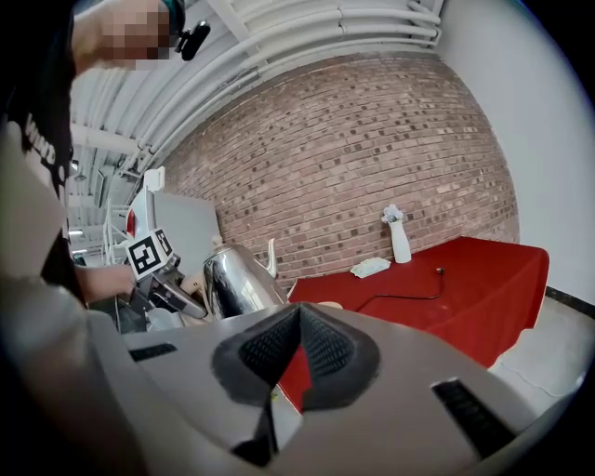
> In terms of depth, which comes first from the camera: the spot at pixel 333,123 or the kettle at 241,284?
The kettle at 241,284.
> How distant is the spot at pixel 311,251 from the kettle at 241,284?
730 millimetres.
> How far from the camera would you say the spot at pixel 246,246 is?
1071 millimetres.
